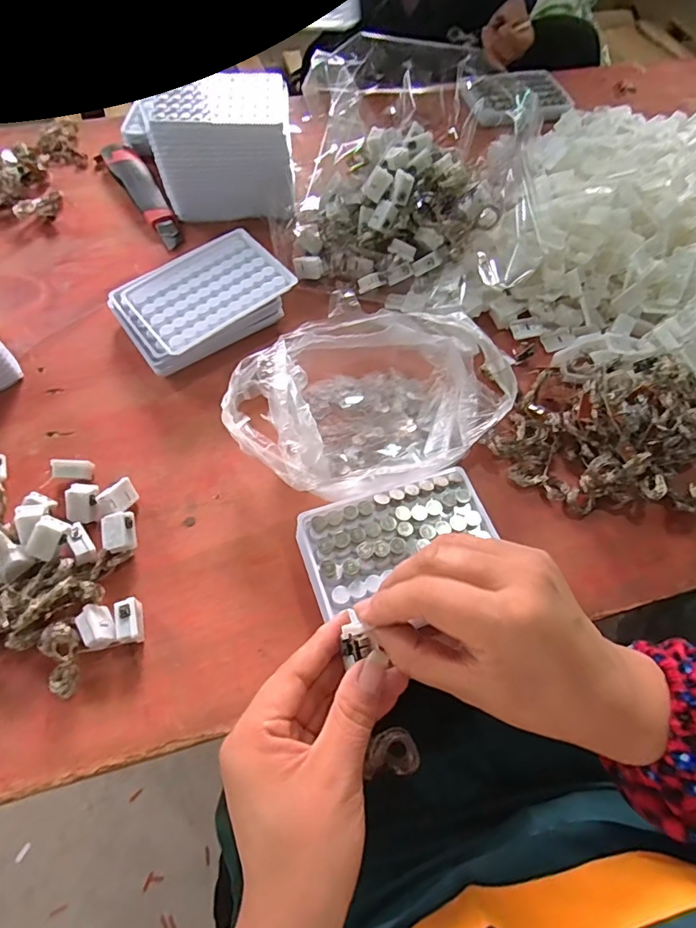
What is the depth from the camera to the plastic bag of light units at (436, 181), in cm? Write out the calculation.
Opposite edges: (425, 42), (373, 295)
Real span across the view: about 23.9 cm
Span in the image = sqrt((425 - 373)^2 + (295 - 42)^2) = 258 px
Focal length: about 500 px
Distance from the camera = focal length * real span / span in the image = 500 * 23.9 / 258 = 46.3 cm
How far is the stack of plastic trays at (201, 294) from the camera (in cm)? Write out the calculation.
Opposite edges: (129, 339), (281, 263)
Real span across the view: about 15.3 cm
Span in the image = sqrt((281 - 129)^2 + (339 - 263)^2) = 170 px
Distance from the camera = focal length * real span / span in the image = 500 * 15.3 / 170 = 45.0 cm
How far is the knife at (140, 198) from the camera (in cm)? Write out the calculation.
Opposite edges: (106, 147), (182, 241)
Real span across the view: about 13.1 cm
Span in the image = sqrt((182 - 106)^2 + (241 - 147)^2) = 121 px
Distance from the camera = focal length * real span / span in the image = 500 * 13.1 / 121 = 54.1 cm
